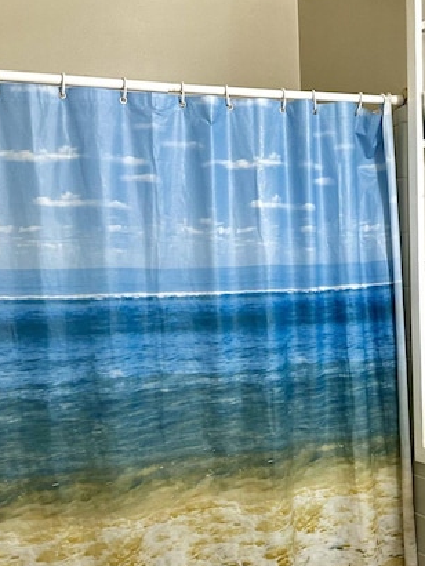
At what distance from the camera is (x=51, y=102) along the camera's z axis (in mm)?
1992

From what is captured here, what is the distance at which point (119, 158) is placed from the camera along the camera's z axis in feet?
6.68

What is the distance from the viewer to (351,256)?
2197 millimetres

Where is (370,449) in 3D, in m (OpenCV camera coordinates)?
(0.43, 0.45, 2.20)

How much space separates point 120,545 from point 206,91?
44.6 inches

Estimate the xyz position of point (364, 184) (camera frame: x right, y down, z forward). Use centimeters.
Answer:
(41, -26, 223)

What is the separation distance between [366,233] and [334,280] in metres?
0.16

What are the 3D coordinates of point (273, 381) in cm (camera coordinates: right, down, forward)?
(16, 26, 212)

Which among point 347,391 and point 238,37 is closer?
point 347,391

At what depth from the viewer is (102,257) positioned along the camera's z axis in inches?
79.1

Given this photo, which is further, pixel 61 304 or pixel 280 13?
pixel 280 13

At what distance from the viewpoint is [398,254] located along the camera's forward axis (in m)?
2.23

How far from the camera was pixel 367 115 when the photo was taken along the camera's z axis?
7.31ft

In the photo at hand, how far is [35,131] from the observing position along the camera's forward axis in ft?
6.48

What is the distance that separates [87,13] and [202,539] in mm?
1644

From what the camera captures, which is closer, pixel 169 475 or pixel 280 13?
pixel 169 475

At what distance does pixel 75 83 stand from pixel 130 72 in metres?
0.74

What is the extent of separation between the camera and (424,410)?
212cm

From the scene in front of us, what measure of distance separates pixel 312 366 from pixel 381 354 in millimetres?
207

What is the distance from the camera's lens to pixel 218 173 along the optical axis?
2.10 m

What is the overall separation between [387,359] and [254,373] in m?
0.39
